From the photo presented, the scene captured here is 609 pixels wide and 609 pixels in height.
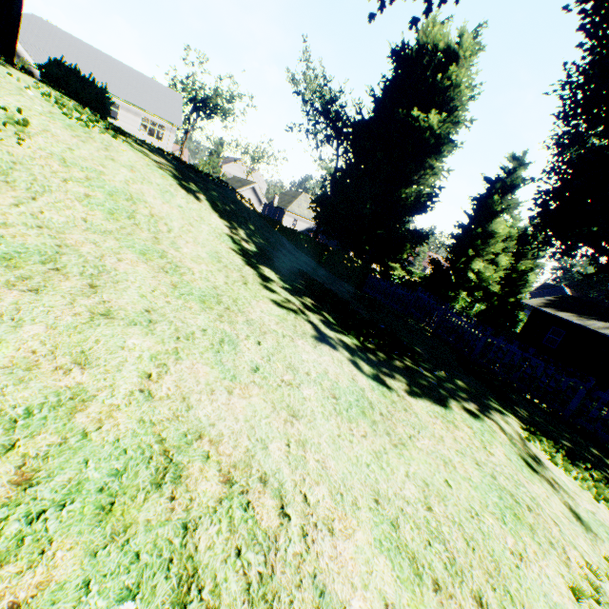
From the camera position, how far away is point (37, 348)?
1675 mm

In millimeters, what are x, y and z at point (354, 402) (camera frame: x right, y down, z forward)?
(475, 936, 2893)

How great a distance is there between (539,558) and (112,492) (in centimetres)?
283

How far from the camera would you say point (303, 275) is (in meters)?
6.39

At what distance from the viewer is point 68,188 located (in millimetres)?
3580

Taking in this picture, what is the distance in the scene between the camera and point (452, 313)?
1099 centimetres

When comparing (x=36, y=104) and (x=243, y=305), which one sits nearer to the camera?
(x=243, y=305)

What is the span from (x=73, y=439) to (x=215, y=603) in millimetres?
911

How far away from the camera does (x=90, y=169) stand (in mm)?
4234

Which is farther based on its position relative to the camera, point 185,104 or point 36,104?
point 185,104

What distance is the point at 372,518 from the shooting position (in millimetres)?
1799

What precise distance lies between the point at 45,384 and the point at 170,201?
4470mm

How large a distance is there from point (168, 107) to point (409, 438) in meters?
48.9

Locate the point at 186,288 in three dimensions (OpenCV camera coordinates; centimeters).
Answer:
(-125, -17, 324)

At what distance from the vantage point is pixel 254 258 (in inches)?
231

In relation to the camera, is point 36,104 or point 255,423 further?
point 36,104

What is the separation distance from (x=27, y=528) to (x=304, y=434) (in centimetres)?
146

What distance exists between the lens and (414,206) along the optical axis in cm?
2888

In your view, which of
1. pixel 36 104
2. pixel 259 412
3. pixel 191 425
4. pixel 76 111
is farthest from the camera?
pixel 76 111

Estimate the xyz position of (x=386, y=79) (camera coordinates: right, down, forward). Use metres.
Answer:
(8.27, -22.62, 30.61)

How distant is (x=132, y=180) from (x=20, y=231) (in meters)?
2.69

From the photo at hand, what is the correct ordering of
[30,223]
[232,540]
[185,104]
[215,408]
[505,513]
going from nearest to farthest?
1. [232,540]
2. [215,408]
3. [505,513]
4. [30,223]
5. [185,104]

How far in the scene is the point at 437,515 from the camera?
82.2 inches
